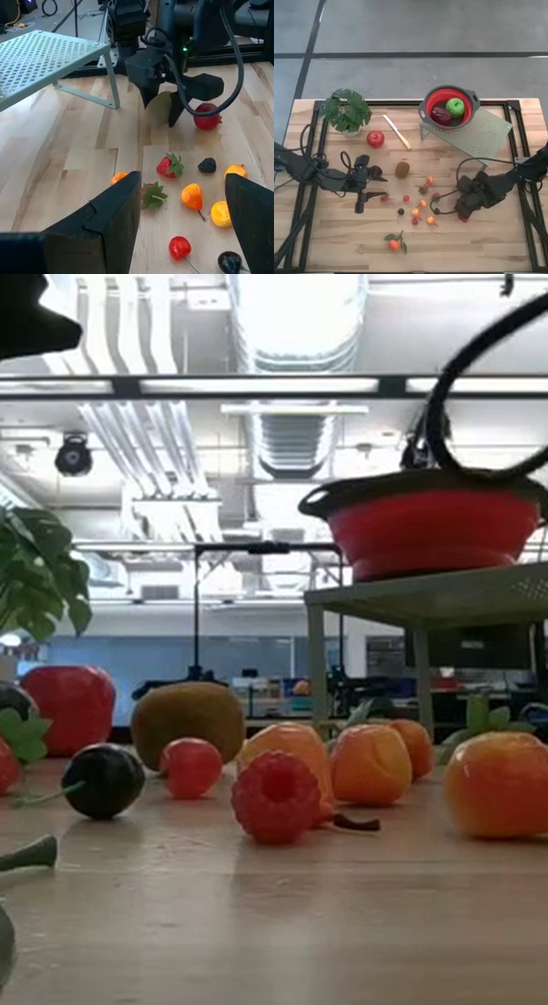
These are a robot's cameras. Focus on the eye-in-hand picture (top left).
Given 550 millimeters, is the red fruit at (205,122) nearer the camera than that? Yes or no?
yes
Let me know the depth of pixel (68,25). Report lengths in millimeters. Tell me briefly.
Pixel (68,25) sits 3640 millimeters from the camera.
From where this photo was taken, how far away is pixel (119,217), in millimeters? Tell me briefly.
Along the camera's viewing axis, pixel (119,217) is 71 millimeters out.
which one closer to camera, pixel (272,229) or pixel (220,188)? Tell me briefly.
Checking pixel (272,229) against pixel (220,188), the one with less depth is pixel (272,229).
